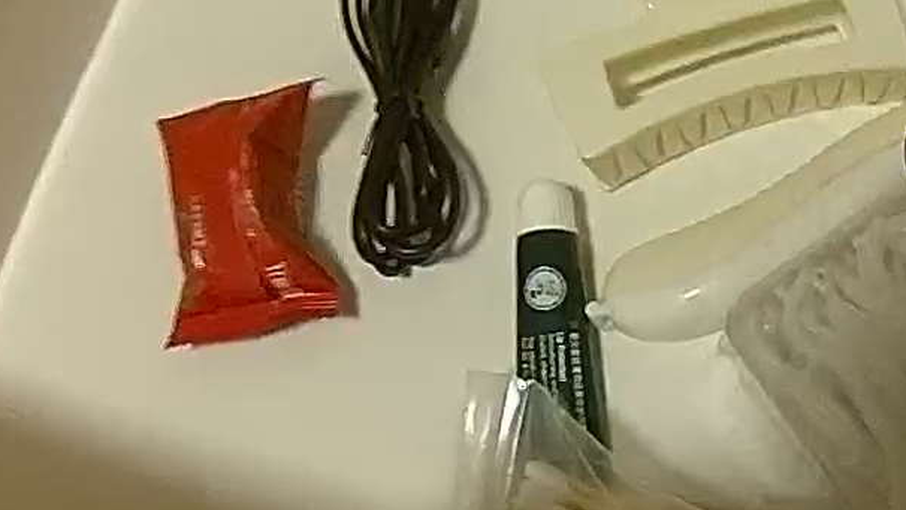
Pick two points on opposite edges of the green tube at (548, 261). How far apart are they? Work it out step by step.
True size ≈ 5.7 cm
Opposite edges: (542, 181), (561, 403)
Size in the image = √((561 - 542)² + (403 - 181)²) = 223 px
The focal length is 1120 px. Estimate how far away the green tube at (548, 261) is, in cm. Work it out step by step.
Depth = focal length × true size / size in the image = 1120 × 5.7 / 223 = 28.6 cm
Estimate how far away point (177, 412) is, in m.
0.288
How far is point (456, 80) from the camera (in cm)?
30.8
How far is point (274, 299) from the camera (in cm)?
28.0
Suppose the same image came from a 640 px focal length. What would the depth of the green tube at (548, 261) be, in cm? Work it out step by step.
Depth = focal length × true size / size in the image = 640 × 5.7 / 223 = 16.4 cm
